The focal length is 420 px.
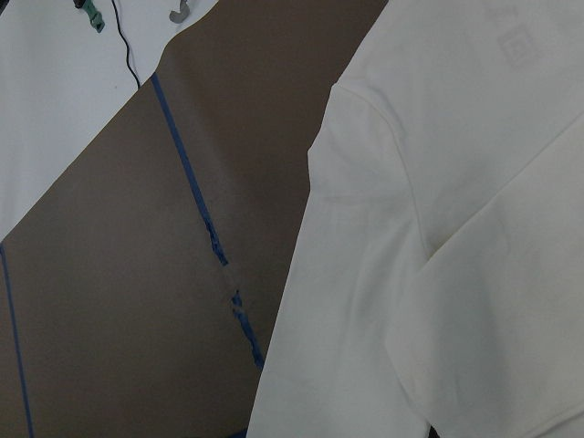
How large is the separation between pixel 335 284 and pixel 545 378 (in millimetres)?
152

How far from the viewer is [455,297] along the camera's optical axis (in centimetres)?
28.7

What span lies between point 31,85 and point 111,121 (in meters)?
0.52

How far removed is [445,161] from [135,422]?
1.336ft

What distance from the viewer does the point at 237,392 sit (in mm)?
380

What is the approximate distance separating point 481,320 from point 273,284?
170 mm

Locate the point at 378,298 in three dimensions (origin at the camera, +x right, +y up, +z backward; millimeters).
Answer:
(64, -61, -317)

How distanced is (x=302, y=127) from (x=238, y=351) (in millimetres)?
211

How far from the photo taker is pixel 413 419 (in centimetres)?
29.3

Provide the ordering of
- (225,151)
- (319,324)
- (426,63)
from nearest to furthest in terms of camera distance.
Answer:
(426,63) → (319,324) → (225,151)

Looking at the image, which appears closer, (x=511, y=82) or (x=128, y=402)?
(x=511, y=82)

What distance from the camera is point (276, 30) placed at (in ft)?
1.32

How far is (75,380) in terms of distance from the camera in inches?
20.38

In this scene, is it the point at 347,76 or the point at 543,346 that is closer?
the point at 543,346

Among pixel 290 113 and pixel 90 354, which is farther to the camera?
pixel 90 354

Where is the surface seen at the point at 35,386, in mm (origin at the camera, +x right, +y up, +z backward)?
(-348, -228, -567)

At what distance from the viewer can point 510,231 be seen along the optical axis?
27.3 cm

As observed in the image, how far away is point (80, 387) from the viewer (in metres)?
0.51

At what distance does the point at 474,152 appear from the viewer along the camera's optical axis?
291mm

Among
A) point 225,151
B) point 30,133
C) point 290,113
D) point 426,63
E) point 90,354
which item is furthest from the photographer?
point 30,133

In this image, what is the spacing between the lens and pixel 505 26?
0.950 ft

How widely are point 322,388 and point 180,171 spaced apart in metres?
0.26

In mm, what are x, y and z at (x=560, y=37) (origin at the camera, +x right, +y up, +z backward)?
(172, 116, -270)
